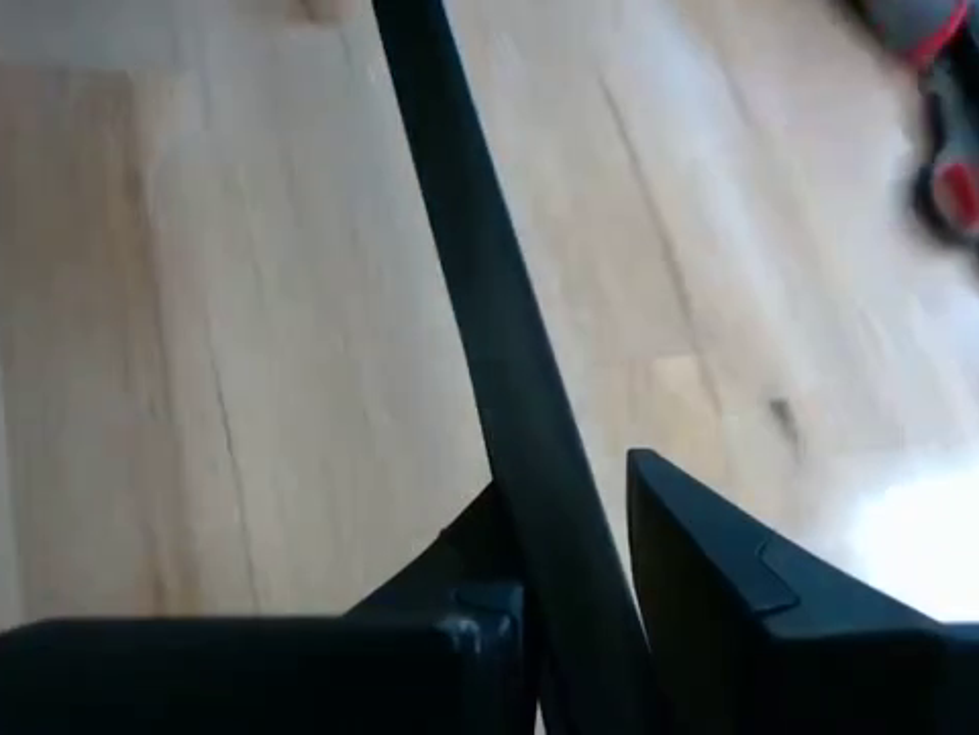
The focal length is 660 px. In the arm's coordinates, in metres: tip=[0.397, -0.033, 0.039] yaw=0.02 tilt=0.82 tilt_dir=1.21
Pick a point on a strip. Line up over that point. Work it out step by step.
Strip: at (525, 460)
Going straight down, the gripper lands at: (481, 530)
Gap right in the image ~ -0.023 m (measured in the arm's xy plane; from this camera angle, the point appears right of the landing spot)
Gap up in the image ~ -0.006 m (measured in the arm's xy plane; from this camera angle, the point appears above the landing spot)
Image right, in the arm's axes = (cos(yaw), sin(yaw)) = (cos(0.02), sin(0.02)) = (1.000, 0.020)
Image up, in the arm's axes = (-sin(yaw), cos(yaw)) = (-0.020, 1.000)
Move = gap right * image right + gap up * image up = -0.023 * (1.000, 0.020) + (-0.006) * (-0.020, 1.000) = (-0.023, -0.006) m
New position = tip + move = (0.397, -0.033) + (-0.023, -0.006) = (0.374, -0.039) m
Length of the move = sqrt((-0.023)**2 + (-0.006)**2) = 0.024 m
Lined up to begin with (within 0.02 m)? 0.024 >= 0.02, so no
